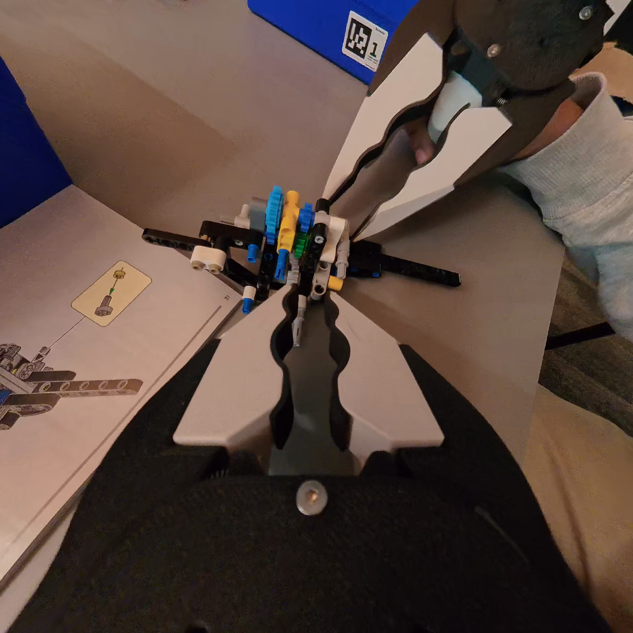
**Question:** what is distance of the surface at [531, 145] to the camera
I need it in mm.
**Answer:** Close to 207mm.

**Question:** what is distance of the surface at [307, 219] to the camera
I need it in mm.
**Answer:** Close to 129mm.

**Question:** what is distance of the surface at [186, 261] to the camera
I need it in mm.
**Answer:** Close to 164mm.

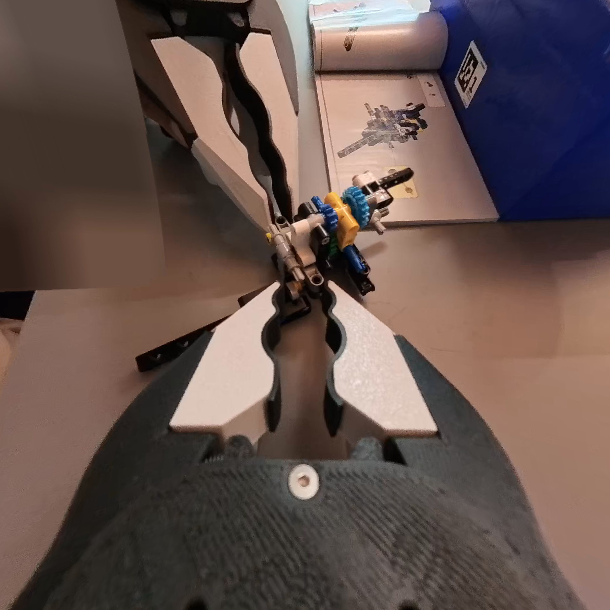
**Question:** what is distance of the surface at [391, 80] to the camera
I need it in mm.
**Answer:** Close to 260mm.

**Question:** what is distance of the surface at [396, 240] to the camera
I need it in mm.
**Answer:** Close to 193mm.

**Question:** what is distance of the surface at [447, 247] to the camera
I need it in mm.
**Answer:** Close to 191mm.

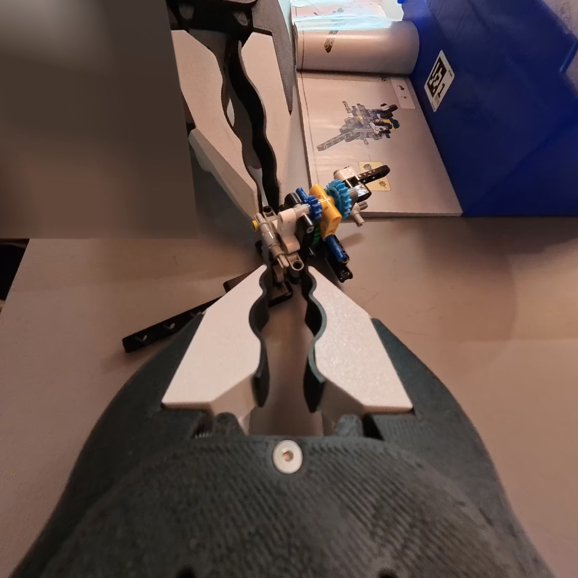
**Question:** what is distance of the surface at [196, 26] to the camera
I need it in mm.
**Answer:** Close to 132mm.

**Question:** what is distance of the surface at [205, 316] to the camera
I need it in mm.
**Answer:** Close to 93mm.

**Question:** what is distance of the surface at [344, 409] to the camera
I need it in mm.
**Answer:** Close to 67mm.

